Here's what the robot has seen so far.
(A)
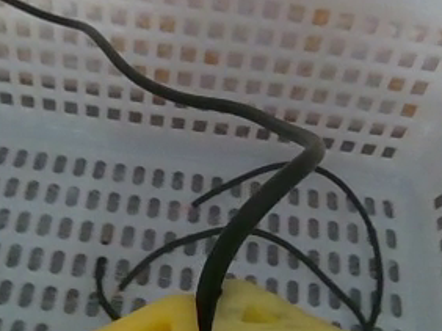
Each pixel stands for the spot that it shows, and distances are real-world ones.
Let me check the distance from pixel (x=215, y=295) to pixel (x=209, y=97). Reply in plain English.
My estimate is 0.202 m.
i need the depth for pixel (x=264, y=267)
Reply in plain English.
Roughly 0.283 m.
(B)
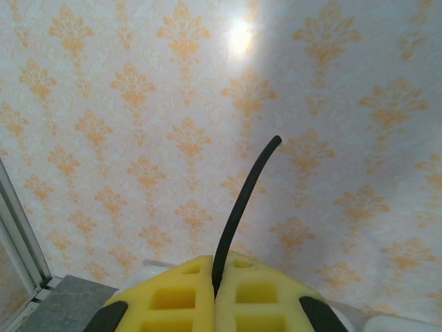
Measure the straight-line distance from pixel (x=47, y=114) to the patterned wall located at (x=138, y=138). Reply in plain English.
Straight line: 0.143 m.
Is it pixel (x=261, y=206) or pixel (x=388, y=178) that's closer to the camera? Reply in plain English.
Pretty sure it's pixel (x=388, y=178).
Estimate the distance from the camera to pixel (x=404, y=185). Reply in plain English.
0.298 m from the camera.
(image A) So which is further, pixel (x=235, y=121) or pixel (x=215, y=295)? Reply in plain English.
The farther one is pixel (x=235, y=121).
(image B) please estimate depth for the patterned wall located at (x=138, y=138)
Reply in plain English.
Roughly 0.365 m.
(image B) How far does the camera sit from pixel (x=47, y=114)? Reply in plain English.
It's about 0.386 m away.
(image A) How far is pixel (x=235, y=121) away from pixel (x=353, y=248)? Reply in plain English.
The distance is about 0.080 m.
